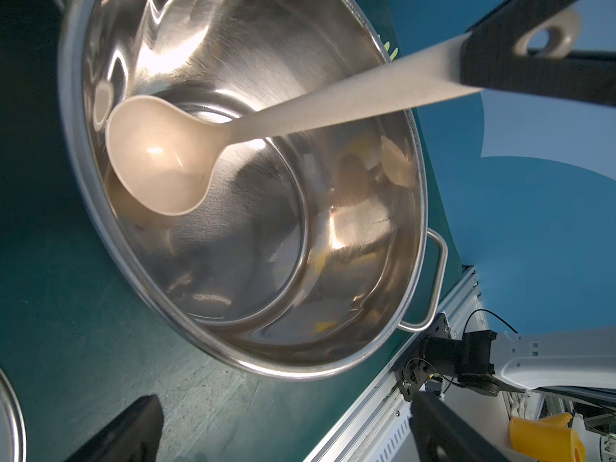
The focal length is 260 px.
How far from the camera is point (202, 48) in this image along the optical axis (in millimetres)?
219

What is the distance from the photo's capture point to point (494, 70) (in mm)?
94

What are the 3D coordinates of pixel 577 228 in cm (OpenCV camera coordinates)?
(52.2, -0.3, 55.0)

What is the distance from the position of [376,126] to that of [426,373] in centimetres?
43.3

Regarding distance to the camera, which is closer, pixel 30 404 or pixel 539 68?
pixel 539 68

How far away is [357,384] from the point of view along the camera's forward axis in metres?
0.399

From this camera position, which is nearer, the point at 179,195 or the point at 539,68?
the point at 539,68

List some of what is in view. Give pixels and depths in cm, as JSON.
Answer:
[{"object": "matt cream plastic ladle", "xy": [161, 160], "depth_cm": 19.8}, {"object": "dark green worktop", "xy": [42, 260], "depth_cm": 18.8}]

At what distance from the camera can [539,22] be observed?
0.085 meters

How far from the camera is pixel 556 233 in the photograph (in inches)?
22.62

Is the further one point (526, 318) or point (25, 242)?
point (526, 318)

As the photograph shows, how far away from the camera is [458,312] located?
24.76 inches

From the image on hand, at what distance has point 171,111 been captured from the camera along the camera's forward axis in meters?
0.185

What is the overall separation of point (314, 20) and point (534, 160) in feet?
1.829

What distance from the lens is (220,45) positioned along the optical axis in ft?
0.734

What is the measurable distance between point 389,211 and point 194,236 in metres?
0.208

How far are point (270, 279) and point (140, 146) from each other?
192mm

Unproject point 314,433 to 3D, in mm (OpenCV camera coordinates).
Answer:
(8, 254, 336)
